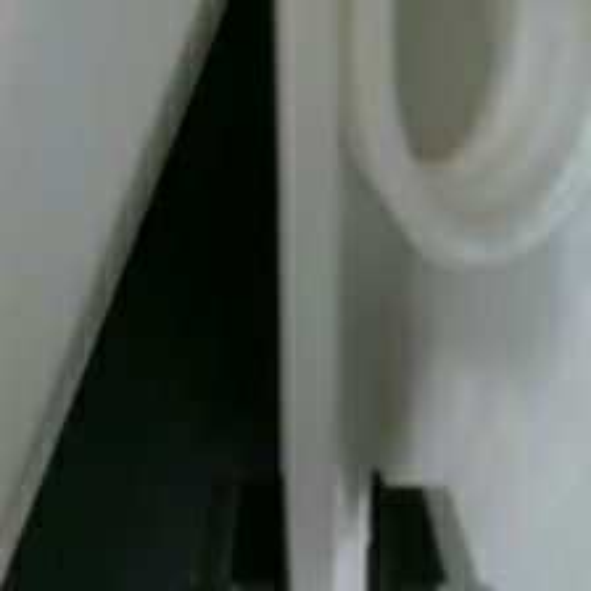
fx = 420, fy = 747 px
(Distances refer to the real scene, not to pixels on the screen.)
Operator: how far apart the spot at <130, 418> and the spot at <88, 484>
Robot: 0.5 inches
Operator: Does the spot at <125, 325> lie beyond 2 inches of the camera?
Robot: yes
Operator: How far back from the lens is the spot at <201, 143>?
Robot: 3.2 inches
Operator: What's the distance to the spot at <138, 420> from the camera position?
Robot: 3.5 inches
